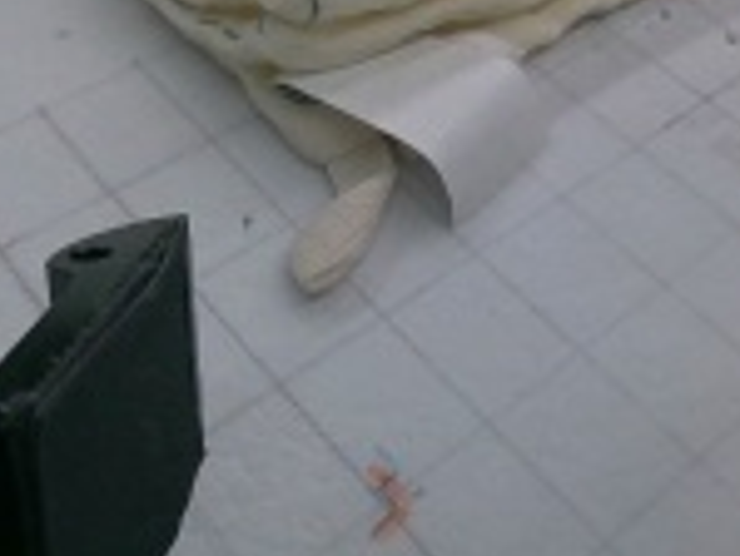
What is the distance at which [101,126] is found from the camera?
0.627 ft

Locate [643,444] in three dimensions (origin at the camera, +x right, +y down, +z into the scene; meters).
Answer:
(0.040, 0.024, 0.156)

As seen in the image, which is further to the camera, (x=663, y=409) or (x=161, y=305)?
(x=663, y=409)

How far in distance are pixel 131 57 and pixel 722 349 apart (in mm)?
118

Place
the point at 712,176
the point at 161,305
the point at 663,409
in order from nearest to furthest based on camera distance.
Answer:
the point at 161,305
the point at 663,409
the point at 712,176

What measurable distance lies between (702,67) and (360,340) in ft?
0.30

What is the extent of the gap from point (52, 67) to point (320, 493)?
0.10 meters

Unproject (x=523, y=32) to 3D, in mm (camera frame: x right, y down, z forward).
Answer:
(29, -47, 201)

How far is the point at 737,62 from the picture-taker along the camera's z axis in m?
0.21

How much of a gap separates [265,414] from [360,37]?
6.5 centimetres

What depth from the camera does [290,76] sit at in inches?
7.06

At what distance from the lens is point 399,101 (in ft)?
0.58

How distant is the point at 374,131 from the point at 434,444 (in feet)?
0.18

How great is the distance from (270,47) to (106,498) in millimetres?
112

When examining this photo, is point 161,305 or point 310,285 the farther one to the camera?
point 310,285

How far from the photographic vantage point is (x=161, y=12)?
0.21m

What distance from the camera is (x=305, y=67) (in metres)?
0.18

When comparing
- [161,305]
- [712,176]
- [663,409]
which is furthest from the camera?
[712,176]

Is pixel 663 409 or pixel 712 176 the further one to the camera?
pixel 712 176

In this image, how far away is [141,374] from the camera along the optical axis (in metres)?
0.09

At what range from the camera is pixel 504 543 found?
14.6cm

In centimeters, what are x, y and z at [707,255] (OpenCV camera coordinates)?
(5.7, -0.4, 17.7)

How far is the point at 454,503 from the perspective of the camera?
0.491 feet
